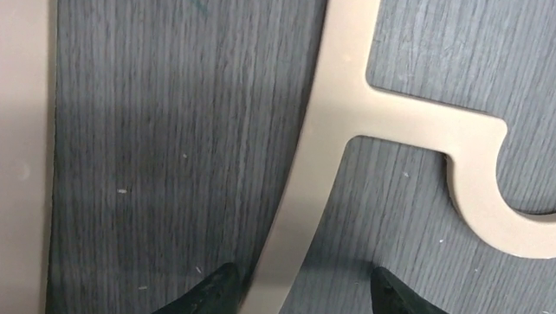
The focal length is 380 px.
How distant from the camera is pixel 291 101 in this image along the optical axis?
87 millimetres

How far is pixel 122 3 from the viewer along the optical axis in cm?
8.0

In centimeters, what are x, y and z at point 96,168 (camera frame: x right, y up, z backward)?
(-4.3, -0.3, -9.4)

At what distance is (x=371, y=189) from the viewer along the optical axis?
94mm

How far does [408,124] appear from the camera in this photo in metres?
0.085

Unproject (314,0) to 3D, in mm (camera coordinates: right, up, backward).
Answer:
(8, 34, -79)

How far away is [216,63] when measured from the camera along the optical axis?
84 millimetres

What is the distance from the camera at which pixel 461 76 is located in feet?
0.279

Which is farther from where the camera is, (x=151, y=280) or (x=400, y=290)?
(x=151, y=280)

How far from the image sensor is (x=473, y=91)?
8.6 centimetres

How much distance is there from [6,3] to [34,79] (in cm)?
1.5

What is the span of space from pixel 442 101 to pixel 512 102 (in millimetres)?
18

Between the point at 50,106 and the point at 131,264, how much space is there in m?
0.045

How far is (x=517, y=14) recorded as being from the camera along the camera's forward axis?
0.080 metres

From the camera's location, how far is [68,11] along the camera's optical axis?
8.1 centimetres

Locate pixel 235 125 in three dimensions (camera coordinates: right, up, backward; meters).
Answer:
(-0.010, 0.007, -0.090)

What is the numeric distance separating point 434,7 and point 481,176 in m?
0.043

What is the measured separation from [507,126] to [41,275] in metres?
0.124

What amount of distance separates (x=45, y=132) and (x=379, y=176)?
79 mm
